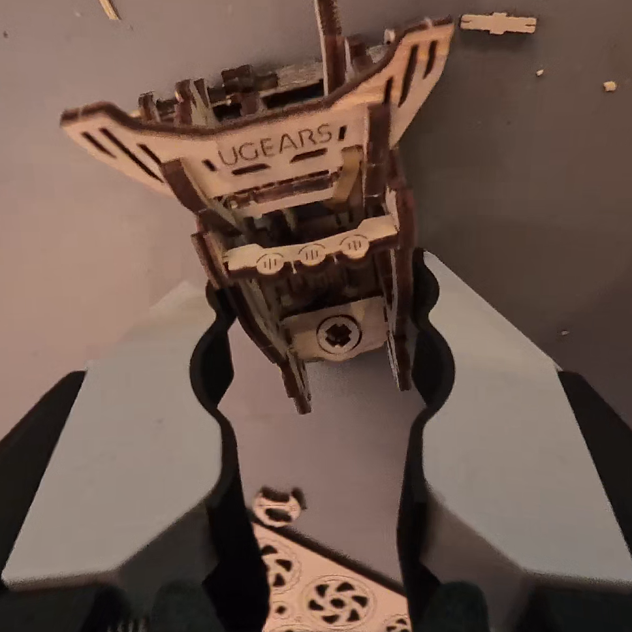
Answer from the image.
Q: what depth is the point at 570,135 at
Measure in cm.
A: Relative to the camera, the point at 570,135 sits at a depth of 14.4 cm.
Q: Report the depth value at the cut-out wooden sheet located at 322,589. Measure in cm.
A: Along the camera's viewing axis, the cut-out wooden sheet located at 322,589 is 22.2 cm out.
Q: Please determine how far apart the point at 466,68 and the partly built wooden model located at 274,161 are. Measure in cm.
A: The point at 466,68 and the partly built wooden model located at 274,161 are 8.0 cm apart.
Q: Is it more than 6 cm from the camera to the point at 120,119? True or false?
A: True.
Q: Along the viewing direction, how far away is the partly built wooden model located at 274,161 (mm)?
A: From the viewpoint of this photo, the partly built wooden model located at 274,161 is 88 mm away.
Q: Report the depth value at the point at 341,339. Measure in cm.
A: The camera sees the point at 341,339 at a depth of 14.3 cm.
